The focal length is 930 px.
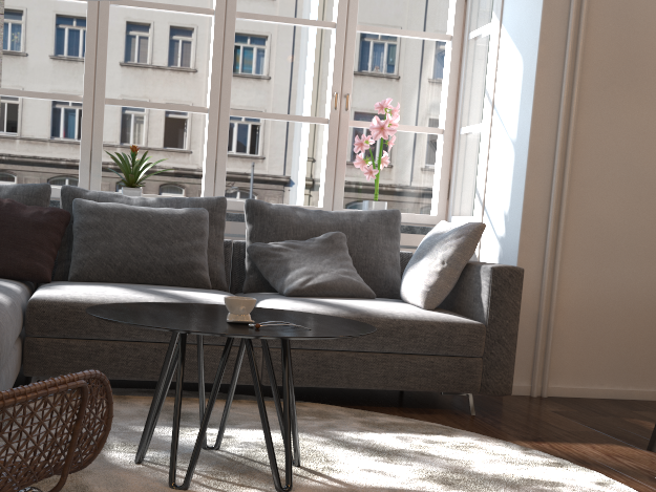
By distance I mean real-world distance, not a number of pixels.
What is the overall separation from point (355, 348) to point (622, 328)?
5.46 ft

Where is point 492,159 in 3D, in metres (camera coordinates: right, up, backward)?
(0.86, 0.45, -5.03)

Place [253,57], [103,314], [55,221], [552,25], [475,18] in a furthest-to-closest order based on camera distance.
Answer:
[253,57] > [475,18] > [552,25] > [55,221] > [103,314]

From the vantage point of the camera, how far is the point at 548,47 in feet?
15.3

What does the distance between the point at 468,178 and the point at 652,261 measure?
25267 mm

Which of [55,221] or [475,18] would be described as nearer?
[55,221]

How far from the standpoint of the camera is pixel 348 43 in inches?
212

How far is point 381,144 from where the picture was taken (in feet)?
17.2

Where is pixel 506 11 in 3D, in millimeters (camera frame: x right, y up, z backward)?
(913, 1207, -5027)

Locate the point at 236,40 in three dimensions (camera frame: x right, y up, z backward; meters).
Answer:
(-5.69, 12.65, -58.31)

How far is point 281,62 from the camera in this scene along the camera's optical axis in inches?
2288

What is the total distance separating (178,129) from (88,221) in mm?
55438

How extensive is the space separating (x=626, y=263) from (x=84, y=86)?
297 centimetres

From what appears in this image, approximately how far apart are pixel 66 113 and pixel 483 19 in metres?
36.1

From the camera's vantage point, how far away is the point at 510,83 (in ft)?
16.1

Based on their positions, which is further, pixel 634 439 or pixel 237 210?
pixel 237 210

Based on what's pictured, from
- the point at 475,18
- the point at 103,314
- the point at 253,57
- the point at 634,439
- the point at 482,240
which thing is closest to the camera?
the point at 103,314

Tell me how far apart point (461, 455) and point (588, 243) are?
1.92 metres

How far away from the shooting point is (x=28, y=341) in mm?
3526

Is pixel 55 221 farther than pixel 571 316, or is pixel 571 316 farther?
pixel 571 316

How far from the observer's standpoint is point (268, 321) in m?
2.67

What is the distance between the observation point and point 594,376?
15.7 ft

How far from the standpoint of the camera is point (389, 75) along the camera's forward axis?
5515 centimetres
